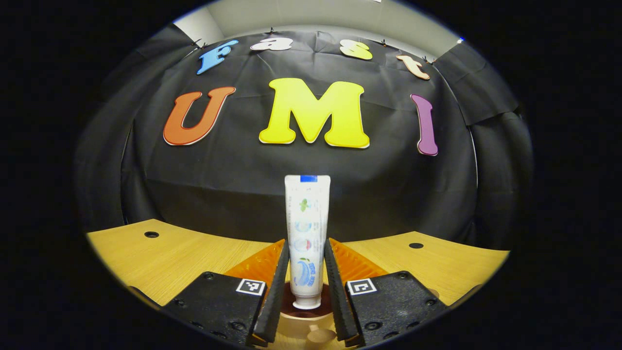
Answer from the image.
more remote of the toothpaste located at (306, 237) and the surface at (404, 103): the surface at (404, 103)
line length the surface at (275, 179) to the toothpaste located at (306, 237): 31.5 centimetres
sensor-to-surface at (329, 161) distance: 43.1 centimetres
